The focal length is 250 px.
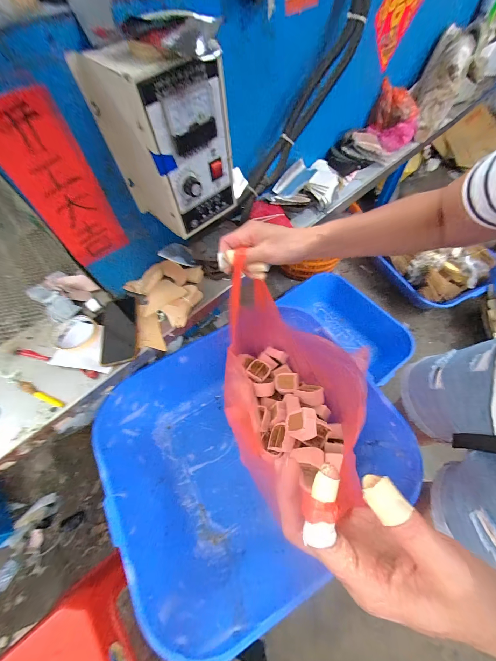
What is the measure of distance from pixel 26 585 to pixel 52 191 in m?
1.333

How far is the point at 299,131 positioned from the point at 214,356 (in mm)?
581

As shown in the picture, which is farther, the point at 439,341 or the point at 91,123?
the point at 439,341

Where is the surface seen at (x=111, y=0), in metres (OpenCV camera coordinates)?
(-0.168, -0.403, 0.301)

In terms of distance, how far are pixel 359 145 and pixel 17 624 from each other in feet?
6.441

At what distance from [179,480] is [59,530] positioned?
2.456ft

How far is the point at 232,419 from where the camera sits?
57.4 cm

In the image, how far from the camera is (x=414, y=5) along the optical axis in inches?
24.65

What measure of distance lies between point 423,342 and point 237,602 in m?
1.368

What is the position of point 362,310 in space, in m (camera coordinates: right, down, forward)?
(0.621, -0.111, 1.337)

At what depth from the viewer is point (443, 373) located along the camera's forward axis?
47.2 cm

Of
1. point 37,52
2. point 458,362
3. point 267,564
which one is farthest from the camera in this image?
point 267,564

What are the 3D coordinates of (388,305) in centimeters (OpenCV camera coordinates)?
(79.3, -14.4, 139.3)

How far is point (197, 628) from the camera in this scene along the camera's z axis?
1.349ft

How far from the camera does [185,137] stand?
13.09 inches

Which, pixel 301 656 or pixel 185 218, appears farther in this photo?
pixel 301 656

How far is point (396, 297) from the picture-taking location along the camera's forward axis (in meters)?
1.384

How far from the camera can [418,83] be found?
0.860 m

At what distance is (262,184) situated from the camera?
1.886 ft

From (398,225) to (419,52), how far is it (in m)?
0.914

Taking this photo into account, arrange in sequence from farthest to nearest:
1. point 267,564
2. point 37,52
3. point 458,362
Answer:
point 267,564 > point 458,362 > point 37,52

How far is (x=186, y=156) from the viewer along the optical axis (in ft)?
1.156

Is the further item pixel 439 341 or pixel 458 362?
pixel 439 341
